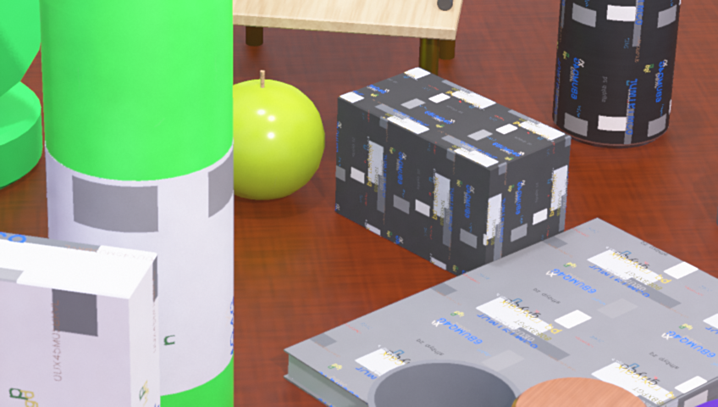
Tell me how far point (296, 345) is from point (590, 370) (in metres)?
0.151

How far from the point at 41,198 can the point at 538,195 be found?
29.8cm

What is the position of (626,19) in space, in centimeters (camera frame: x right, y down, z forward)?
(16.2, -11.1, 140.2)

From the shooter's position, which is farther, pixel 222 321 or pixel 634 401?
pixel 222 321

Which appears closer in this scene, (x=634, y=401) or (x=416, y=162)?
(x=634, y=401)

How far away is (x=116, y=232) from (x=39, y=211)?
0.299m

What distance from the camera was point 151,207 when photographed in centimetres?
105.9

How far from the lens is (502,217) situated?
50.07 inches

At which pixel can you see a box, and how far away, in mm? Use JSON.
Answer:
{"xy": [448, 171], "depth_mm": 1275}

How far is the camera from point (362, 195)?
1337 millimetres

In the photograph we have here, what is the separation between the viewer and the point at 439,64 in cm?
155.5

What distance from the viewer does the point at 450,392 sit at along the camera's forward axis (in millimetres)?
1067

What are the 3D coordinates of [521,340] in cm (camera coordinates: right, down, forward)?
(8.4, 7.1, 120.5)

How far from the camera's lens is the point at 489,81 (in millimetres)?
1531

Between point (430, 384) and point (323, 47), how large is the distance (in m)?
0.545

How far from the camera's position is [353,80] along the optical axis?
5.014 feet

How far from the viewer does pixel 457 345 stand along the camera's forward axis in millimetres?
1198

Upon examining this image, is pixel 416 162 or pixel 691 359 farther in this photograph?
pixel 416 162
